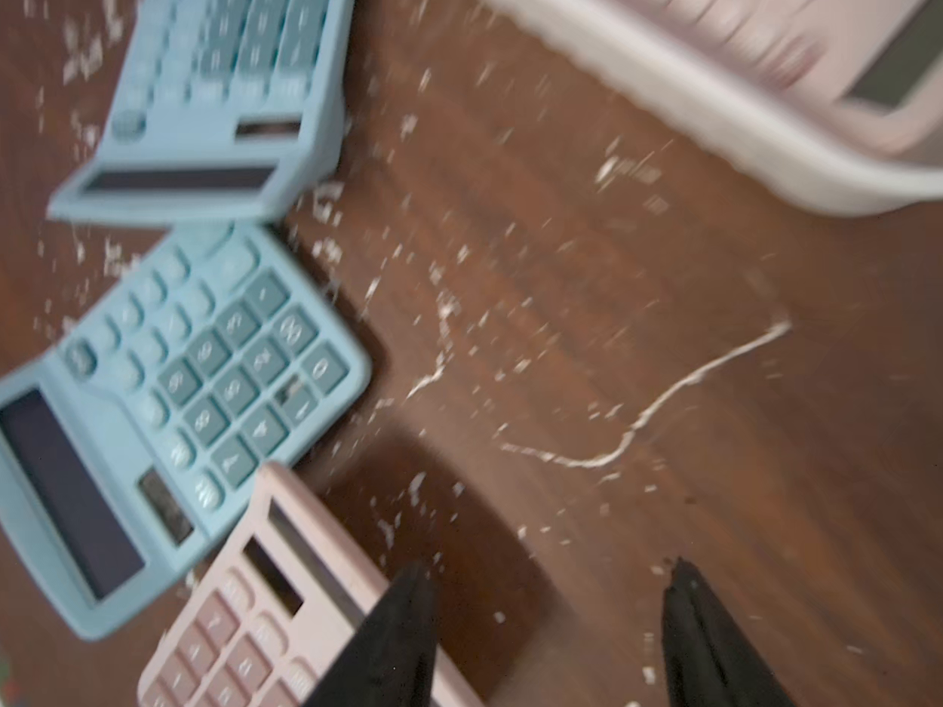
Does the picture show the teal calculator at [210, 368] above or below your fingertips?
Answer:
above
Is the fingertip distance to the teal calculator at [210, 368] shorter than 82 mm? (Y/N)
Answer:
N
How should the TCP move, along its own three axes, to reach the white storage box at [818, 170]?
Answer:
72 mm to the right, 58 mm up and 75 mm forward
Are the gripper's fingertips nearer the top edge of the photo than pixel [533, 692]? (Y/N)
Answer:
Y
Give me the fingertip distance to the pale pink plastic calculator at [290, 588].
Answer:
146 mm
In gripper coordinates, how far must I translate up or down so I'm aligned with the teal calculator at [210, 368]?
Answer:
33 mm down
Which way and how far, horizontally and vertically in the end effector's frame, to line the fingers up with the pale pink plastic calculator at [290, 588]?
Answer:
97 mm to the left and 88 mm down
